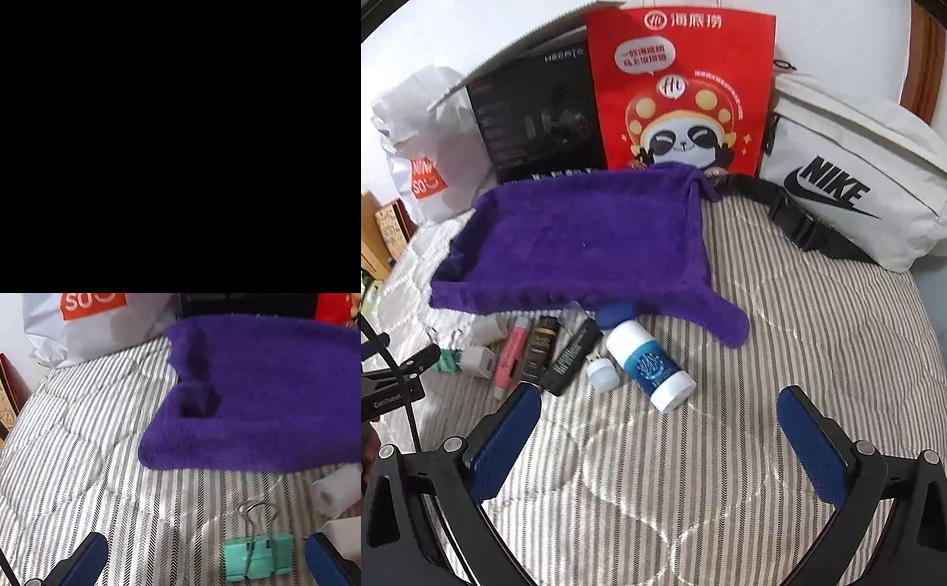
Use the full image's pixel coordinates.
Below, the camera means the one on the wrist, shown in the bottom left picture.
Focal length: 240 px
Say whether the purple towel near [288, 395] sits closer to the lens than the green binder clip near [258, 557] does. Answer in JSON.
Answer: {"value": false}
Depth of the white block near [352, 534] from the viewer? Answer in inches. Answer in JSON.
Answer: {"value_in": 4.1}
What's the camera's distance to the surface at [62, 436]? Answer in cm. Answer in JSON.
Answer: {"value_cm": 23.3}
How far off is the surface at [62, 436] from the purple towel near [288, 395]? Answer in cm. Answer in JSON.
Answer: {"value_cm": 23.7}
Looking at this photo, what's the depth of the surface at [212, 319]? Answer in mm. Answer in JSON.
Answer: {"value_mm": 284}
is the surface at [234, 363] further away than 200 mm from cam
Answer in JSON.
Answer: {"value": true}
